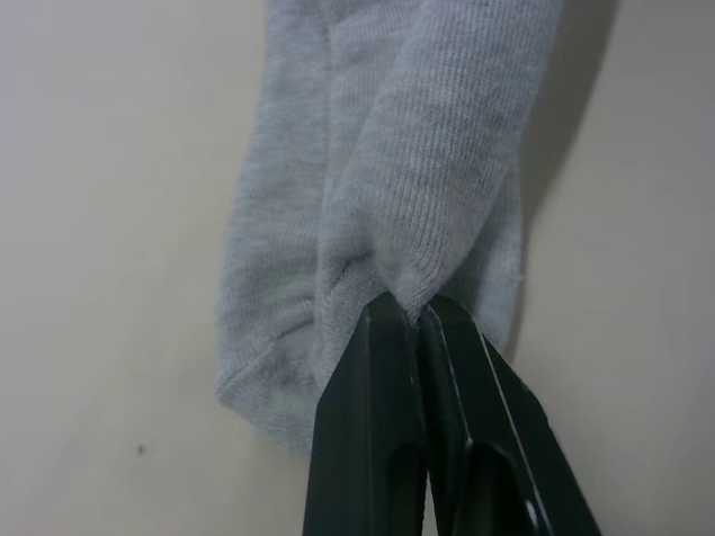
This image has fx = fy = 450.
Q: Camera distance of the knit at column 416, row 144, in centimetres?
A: 8.6 cm
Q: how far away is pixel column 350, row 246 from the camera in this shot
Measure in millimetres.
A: 95 mm
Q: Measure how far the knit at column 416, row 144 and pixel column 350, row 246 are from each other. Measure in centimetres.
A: 2.5 cm
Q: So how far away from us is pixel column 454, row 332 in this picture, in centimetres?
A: 7.3 cm
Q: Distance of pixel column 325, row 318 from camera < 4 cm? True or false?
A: False
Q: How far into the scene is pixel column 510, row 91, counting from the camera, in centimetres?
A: 8.9 cm
